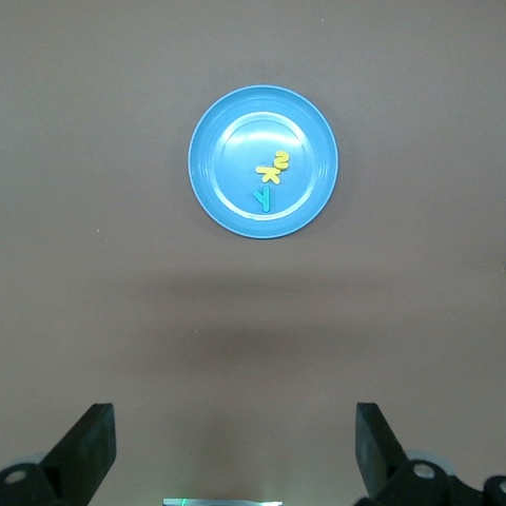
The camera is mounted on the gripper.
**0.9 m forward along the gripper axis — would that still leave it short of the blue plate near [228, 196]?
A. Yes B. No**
B. No

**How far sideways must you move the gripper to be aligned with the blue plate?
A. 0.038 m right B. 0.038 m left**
B. 0.038 m left

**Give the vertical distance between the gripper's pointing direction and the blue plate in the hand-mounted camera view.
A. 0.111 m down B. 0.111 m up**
B. 0.111 m up

